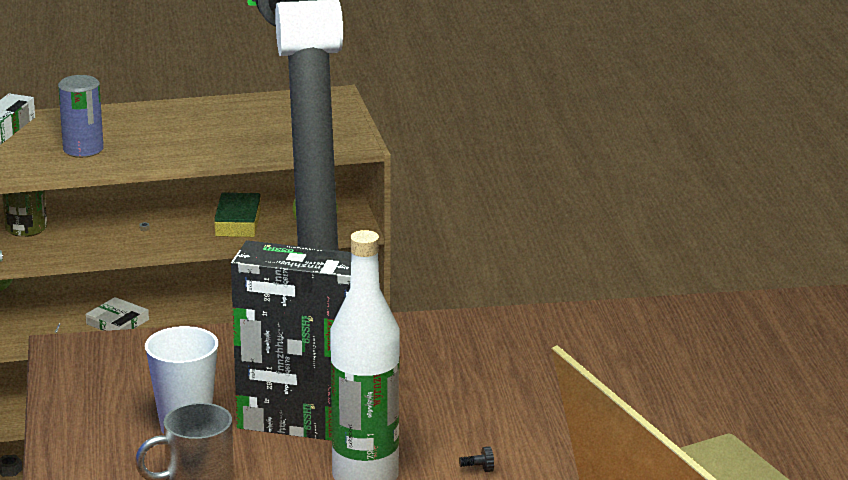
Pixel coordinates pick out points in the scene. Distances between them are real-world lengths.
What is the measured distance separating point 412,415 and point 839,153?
3.058 m

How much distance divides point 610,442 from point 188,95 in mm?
3555

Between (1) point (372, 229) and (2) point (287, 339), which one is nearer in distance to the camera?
(2) point (287, 339)

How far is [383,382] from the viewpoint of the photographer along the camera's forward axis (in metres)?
2.296

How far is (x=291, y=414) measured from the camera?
8.006 feet

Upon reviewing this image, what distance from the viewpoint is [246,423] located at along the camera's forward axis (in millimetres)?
2460

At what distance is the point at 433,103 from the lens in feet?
18.351

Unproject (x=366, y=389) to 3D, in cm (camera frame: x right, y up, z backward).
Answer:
(-6.3, -16.4, -229.2)

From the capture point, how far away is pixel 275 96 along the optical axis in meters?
3.643

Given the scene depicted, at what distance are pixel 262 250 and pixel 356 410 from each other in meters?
0.226

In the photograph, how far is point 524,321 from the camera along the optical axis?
270.7 centimetres

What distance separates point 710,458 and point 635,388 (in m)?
0.189

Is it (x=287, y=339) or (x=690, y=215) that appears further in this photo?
(x=690, y=215)

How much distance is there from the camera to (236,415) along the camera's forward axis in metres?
2.458

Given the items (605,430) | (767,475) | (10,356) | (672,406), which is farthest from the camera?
(10,356)

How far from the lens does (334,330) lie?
7.507 feet

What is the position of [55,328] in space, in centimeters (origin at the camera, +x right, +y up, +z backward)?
(-62.1, -14.9, -352.2)

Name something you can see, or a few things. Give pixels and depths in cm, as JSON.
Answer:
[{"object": "mug", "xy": [193, 444], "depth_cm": 229.9}, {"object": "bolt", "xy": [480, 459], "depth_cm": 237.9}]
